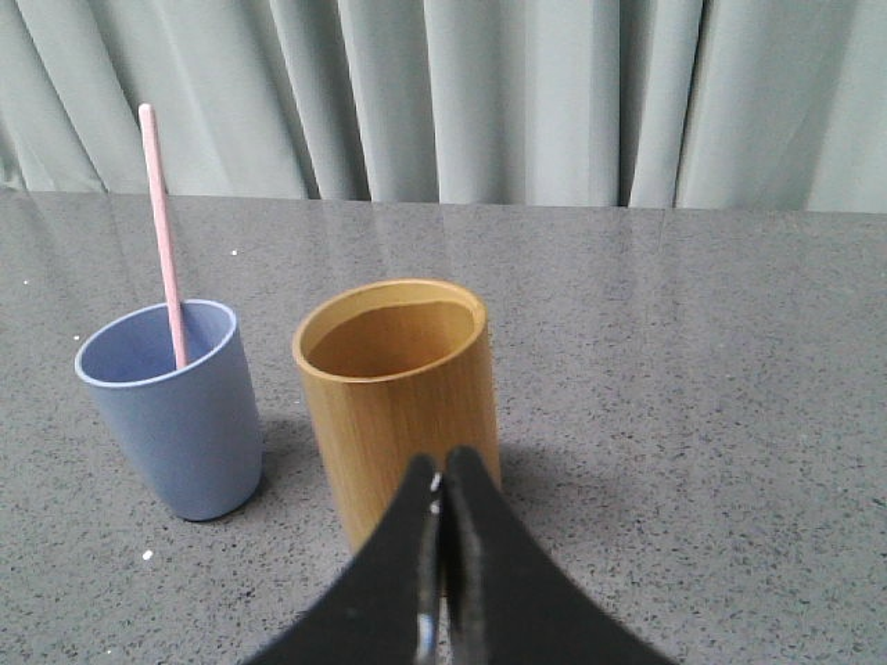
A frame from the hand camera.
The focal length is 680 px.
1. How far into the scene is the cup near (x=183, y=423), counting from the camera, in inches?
About 13.0 in from the camera.
